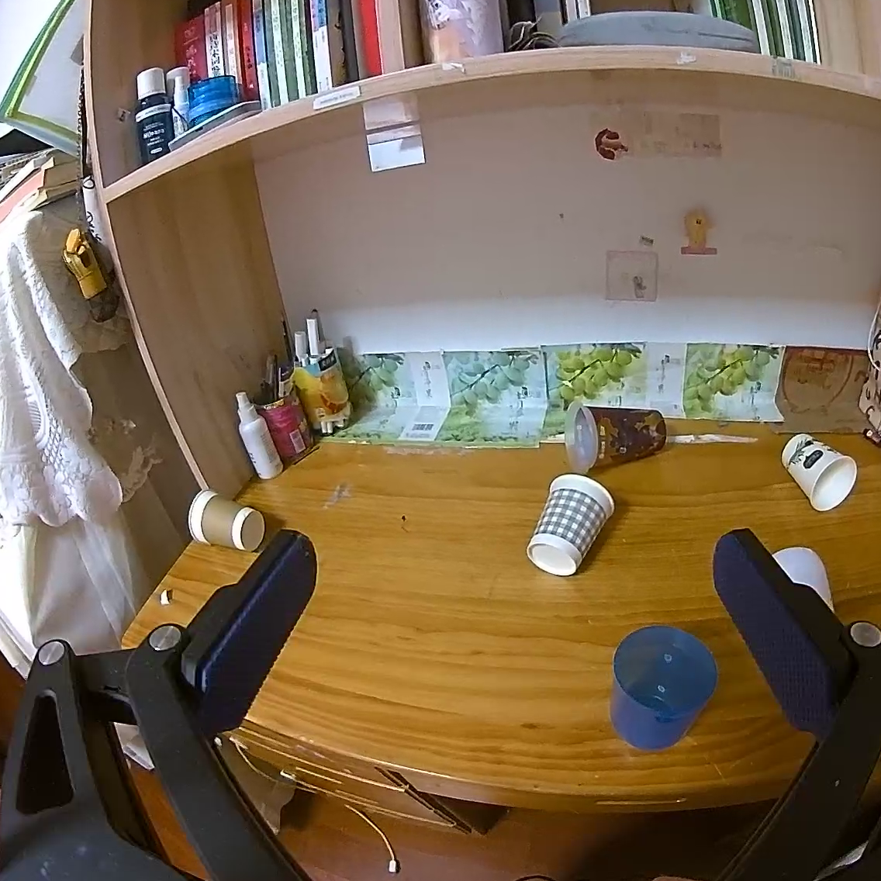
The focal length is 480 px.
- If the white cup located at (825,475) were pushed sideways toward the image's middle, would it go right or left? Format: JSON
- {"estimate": "left"}
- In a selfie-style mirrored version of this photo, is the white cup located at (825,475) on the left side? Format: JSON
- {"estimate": "yes"}
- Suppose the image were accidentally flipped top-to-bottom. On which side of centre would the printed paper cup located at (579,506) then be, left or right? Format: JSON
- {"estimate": "right"}
